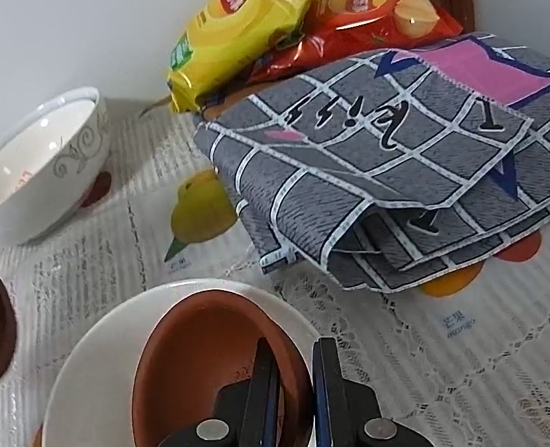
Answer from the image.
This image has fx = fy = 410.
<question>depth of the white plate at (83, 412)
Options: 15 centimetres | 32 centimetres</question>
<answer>15 centimetres</answer>
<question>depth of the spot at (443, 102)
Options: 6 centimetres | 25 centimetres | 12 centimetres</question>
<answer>25 centimetres</answer>
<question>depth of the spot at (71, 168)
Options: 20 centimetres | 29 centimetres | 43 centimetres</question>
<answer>29 centimetres</answer>
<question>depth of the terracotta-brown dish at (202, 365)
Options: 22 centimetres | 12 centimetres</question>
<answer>12 centimetres</answer>
